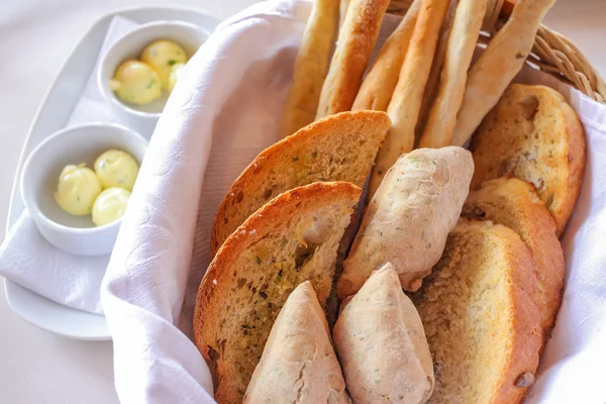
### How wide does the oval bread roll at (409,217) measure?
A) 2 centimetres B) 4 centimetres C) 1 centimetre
B

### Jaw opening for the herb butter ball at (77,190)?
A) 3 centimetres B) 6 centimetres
A

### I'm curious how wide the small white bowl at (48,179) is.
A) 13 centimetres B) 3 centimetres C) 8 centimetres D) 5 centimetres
C

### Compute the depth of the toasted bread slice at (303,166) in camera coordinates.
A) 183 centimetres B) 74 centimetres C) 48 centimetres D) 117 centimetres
C

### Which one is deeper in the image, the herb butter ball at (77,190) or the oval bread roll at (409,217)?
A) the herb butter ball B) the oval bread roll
A

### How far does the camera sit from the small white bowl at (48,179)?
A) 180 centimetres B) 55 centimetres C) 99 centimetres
B

